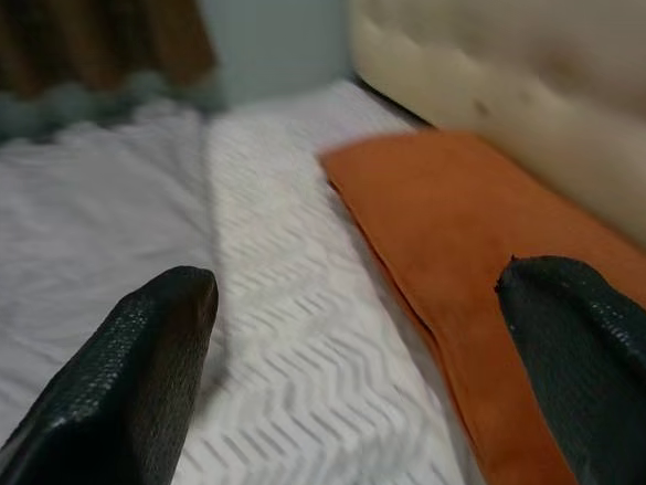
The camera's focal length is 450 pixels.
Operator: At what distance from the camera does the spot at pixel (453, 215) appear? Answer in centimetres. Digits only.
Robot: 43.6
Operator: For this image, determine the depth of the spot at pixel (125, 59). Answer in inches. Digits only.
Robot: 34.6
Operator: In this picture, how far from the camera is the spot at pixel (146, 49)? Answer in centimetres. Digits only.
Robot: 88.2
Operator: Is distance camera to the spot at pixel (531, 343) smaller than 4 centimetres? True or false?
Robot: False.
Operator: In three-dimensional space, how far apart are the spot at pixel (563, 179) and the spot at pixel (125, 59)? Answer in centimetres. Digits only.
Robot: 81.6
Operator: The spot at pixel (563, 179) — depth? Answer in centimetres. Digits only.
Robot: 50.9
